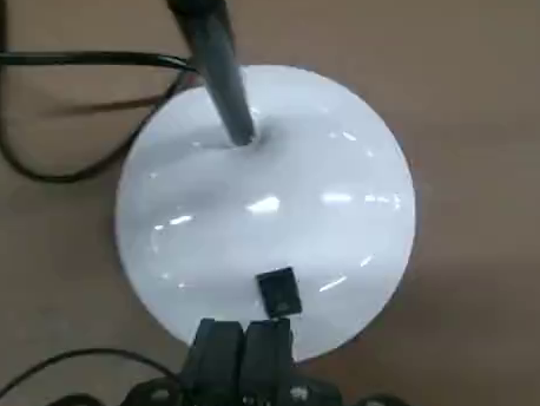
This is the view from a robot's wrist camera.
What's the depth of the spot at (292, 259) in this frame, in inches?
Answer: approx. 8.3 in
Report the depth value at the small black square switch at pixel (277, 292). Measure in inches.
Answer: approx. 7.3 in
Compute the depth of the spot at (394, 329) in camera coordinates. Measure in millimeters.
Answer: approx. 211 mm
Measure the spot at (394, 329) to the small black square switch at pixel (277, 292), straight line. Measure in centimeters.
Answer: approx. 6.5 cm
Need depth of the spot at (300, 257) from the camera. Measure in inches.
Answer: approx. 8.3 in
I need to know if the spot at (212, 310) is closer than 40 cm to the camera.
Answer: yep
